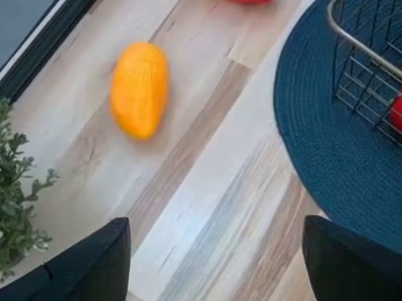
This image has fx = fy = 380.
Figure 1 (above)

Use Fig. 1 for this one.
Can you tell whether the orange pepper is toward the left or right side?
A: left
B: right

A

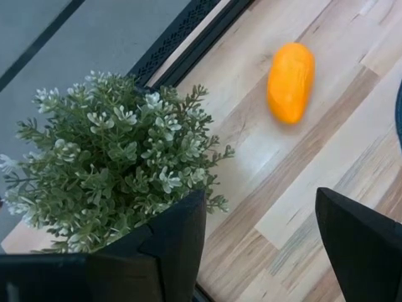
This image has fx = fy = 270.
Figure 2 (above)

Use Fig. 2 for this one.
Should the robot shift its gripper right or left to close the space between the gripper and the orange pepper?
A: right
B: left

A

